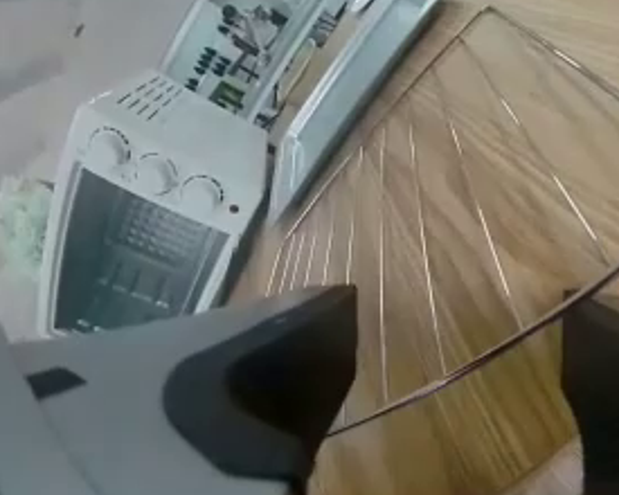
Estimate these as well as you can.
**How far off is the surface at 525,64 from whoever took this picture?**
Close to 12.8 cm.

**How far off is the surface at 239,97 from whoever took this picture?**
Close to 310.2 cm.

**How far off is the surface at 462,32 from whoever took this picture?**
Close to 19.1 cm.

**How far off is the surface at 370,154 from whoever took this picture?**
Close to 26.8 cm.

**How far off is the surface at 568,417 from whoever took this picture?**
Close to 8.7 cm.

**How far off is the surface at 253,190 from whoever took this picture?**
Close to 46.2 cm.

